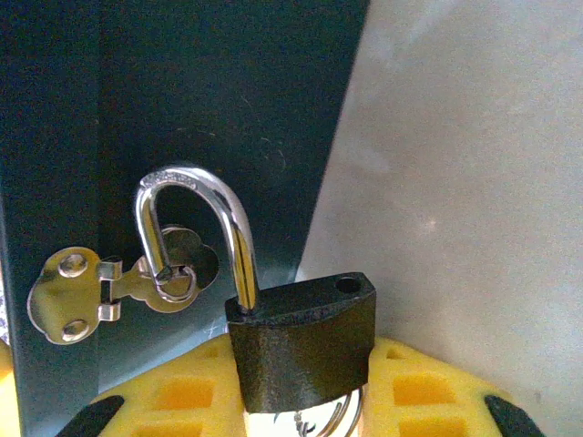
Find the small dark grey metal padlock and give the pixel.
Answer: (305,332)
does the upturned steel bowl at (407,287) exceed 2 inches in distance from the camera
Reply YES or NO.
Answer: I can't tell, because I don't see any upturned steel bowl.
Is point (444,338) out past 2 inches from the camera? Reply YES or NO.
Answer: YES
